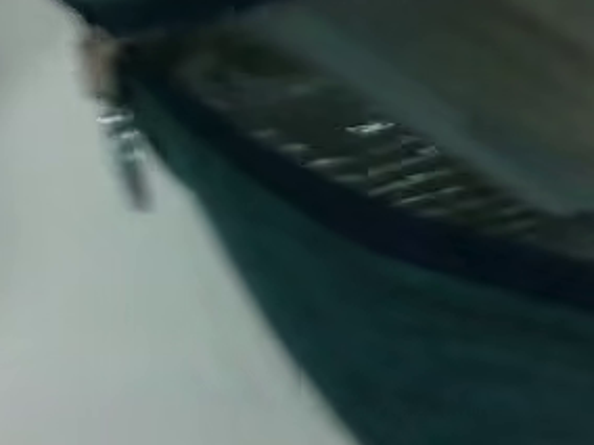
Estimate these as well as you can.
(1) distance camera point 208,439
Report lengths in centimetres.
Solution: 28.1 centimetres
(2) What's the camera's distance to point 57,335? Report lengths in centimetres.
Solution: 28.9 centimetres
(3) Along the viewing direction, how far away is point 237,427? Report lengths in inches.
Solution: 11.1 inches
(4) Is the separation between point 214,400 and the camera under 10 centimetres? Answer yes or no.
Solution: No
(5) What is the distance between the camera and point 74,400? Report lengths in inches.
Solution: 11.2 inches
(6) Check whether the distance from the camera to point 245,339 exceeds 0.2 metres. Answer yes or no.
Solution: Yes
